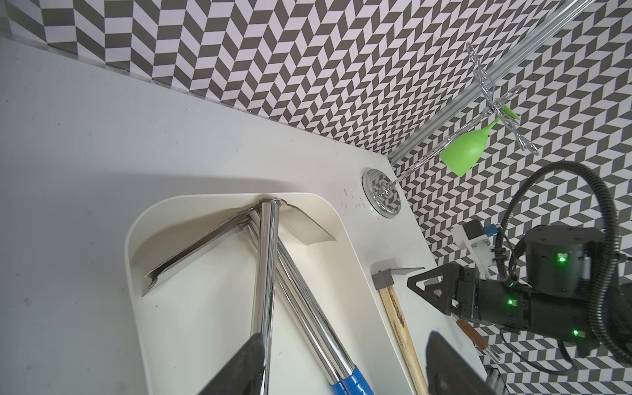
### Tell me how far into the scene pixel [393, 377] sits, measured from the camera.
337mm.

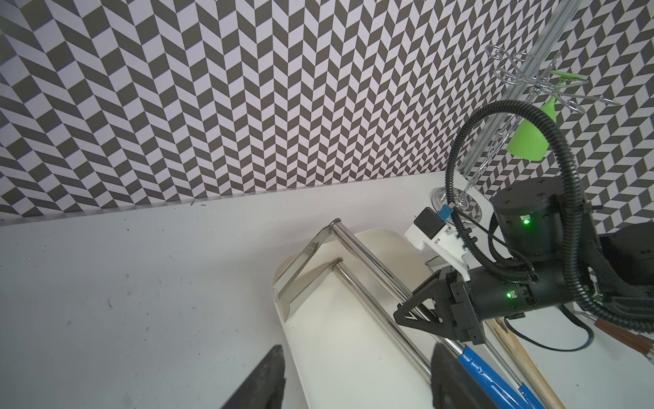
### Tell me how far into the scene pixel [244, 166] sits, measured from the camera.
527mm.

